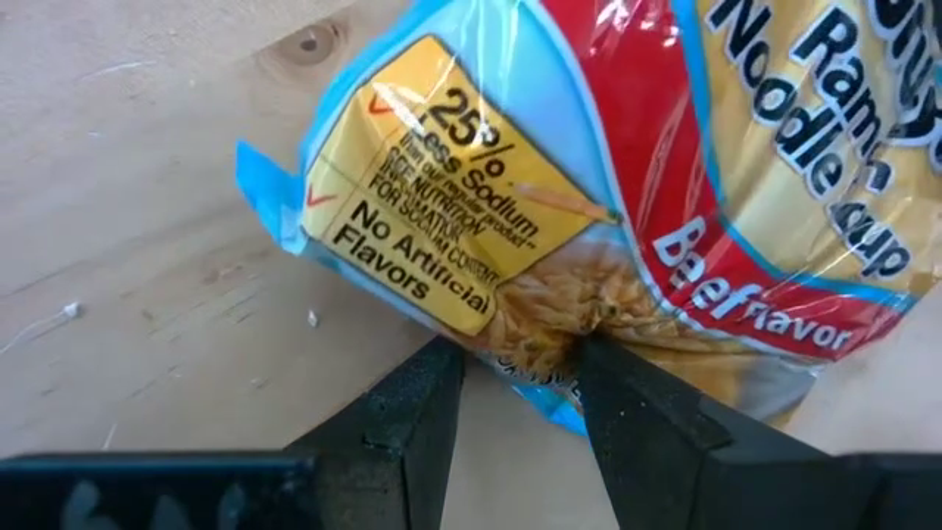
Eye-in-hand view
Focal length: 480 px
left or right the Maruchan beef noodle packet at (x=636, y=170): Right
